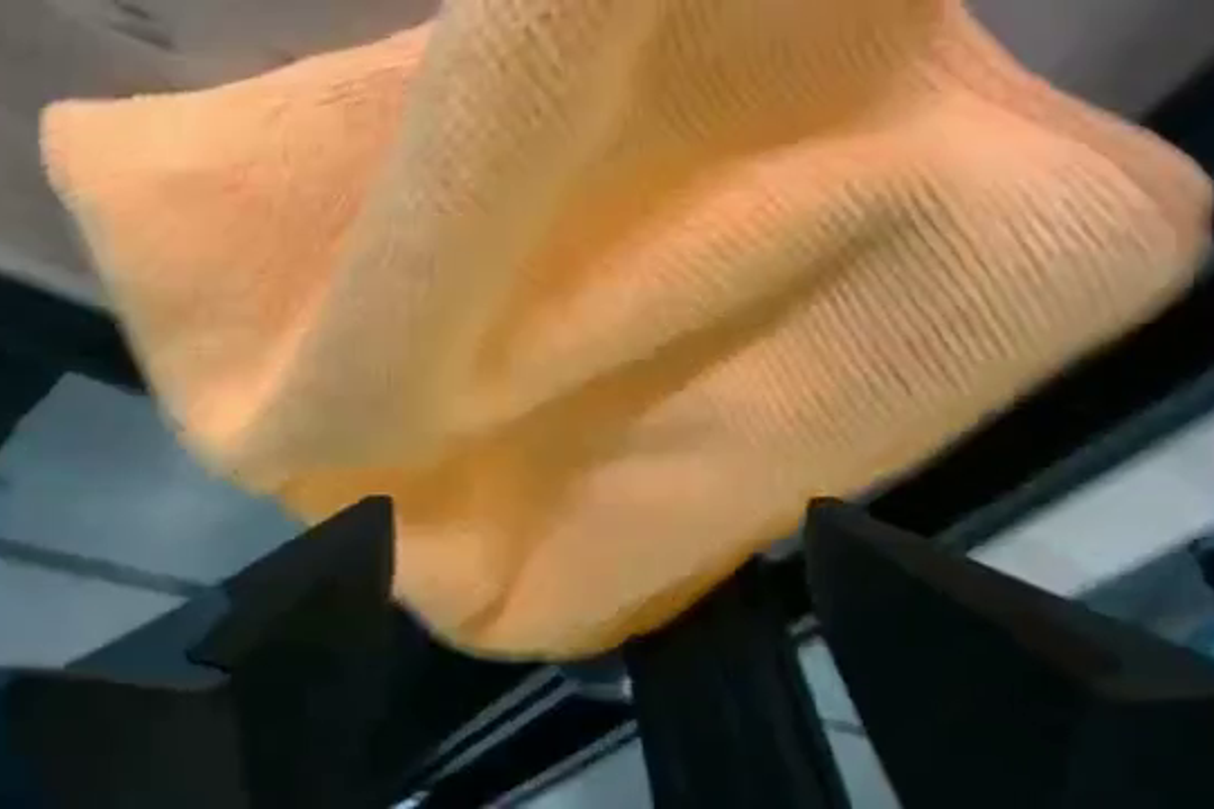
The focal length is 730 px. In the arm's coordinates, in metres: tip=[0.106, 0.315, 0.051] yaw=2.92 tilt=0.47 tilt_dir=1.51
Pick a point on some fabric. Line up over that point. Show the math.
Fabric: at (587, 270)
Going straight down, the gripper lands at: (596, 395)
Offset right in the picture ≈ -0.002 m
Offset up in the picture ≈ 0.024 m
Picture right, in the arm's axes = (cos(yaw), sin(yaw)) = (cos(2.92), sin(2.92)) = (-0.976, 0.220)
Picture up, in the arm's axes = (-sin(yaw), cos(yaw)) = (-0.220, -0.976)
Move = offset right × picture right + offset up × picture up = -0.002 × (-0.976, 0.220) + 0.024 × (-0.220, -0.976) = (-0.003, -0.024) m
New position = tip + move = (0.106, 0.315) + (-0.003, -0.024) = (0.103, 0.291) m
Distance to move = √((-0.003)² + (-0.024)²) = 0.024 m
Lined up before moving (within 0.02 m)? 0.024 ≥ 0.02, so no
